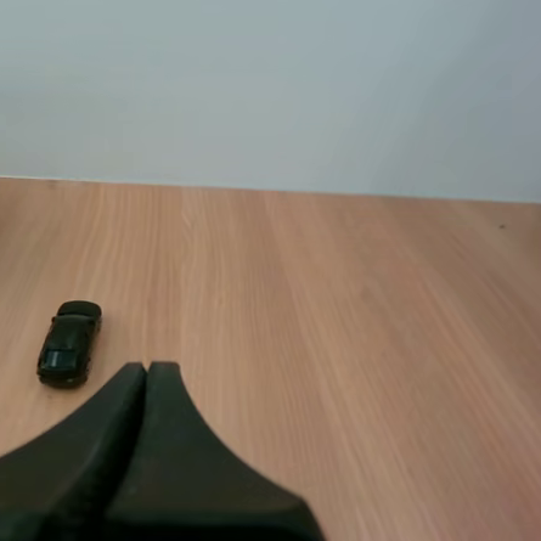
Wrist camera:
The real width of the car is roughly 1.1 inches.
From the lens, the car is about 10.5 inches away.
